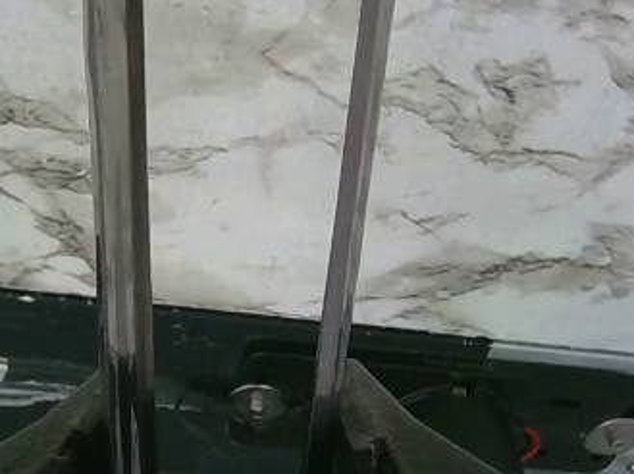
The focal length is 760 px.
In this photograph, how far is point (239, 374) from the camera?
34.8 centimetres

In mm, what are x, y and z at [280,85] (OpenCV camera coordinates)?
(-13, -51, 259)

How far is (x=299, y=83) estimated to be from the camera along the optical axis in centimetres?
25.9

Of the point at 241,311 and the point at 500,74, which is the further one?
the point at 241,311

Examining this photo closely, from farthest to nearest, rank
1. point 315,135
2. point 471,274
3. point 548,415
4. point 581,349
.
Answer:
point 548,415, point 581,349, point 471,274, point 315,135

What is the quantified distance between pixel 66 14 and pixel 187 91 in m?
0.046

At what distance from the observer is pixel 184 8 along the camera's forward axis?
9.43 inches

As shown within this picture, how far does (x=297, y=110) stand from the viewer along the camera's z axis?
26.5cm

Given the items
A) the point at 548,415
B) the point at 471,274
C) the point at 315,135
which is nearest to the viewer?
the point at 315,135

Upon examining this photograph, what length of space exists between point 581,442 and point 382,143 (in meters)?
0.215

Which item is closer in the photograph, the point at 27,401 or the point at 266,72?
the point at 266,72

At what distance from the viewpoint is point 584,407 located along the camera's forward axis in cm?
37.7

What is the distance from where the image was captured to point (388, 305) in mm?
329

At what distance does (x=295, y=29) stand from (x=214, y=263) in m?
0.104

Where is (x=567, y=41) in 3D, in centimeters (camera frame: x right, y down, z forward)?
(8.1, -6.3, 25.5)

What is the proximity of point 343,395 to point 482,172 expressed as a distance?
18.5cm

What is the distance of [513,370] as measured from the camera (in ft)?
1.174

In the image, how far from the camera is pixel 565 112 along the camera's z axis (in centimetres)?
27.2

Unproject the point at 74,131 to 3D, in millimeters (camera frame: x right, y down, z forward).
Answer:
(-86, -37, 266)

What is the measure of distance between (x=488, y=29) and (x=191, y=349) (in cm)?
18.6

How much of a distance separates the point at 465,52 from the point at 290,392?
0.585 ft

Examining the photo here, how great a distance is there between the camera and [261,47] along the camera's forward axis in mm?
250

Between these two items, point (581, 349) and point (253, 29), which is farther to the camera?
point (581, 349)
